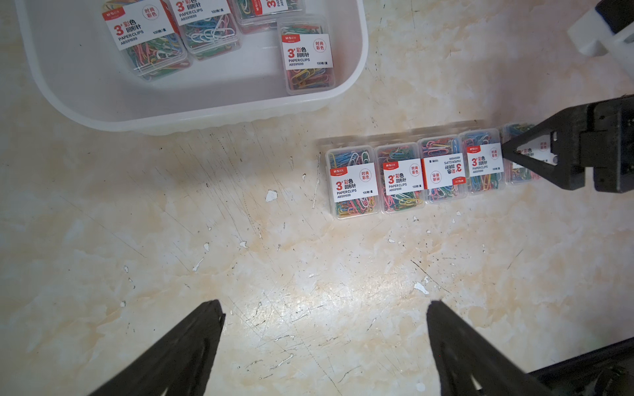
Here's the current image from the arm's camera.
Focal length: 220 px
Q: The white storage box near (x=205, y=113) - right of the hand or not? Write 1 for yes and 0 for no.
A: 0
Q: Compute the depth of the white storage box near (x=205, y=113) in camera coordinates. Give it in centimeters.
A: 16.4cm
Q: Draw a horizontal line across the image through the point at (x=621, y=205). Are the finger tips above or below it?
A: below
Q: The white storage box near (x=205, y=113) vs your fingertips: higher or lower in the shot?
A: higher
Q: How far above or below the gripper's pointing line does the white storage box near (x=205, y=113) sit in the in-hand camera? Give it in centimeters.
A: 6.2cm up
